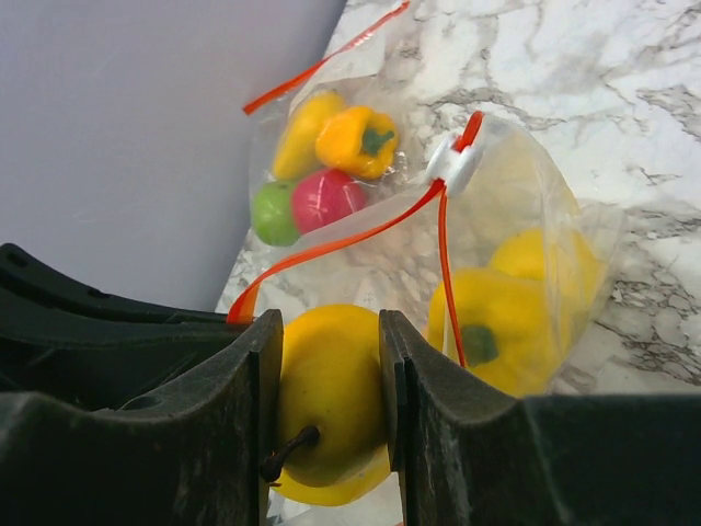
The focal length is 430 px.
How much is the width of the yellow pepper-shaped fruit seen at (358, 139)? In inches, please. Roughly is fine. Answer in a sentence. For the yellow pepper-shaped fruit seen at (358, 139), the width is 3 inches.
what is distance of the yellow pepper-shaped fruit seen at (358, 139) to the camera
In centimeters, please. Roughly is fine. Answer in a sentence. The z-distance from the camera to the yellow pepper-shaped fruit seen at (358, 139) is 43 centimeters.
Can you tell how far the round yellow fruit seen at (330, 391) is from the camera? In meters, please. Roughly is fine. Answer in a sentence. From the viewpoint of this photo, the round yellow fruit seen at (330, 391) is 0.12 meters away.
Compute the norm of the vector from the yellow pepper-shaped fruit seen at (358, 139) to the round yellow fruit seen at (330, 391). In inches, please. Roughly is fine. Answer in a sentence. The direct distance between the yellow pepper-shaped fruit seen at (358, 139) and the round yellow fruit seen at (330, 391) works out to 14 inches.
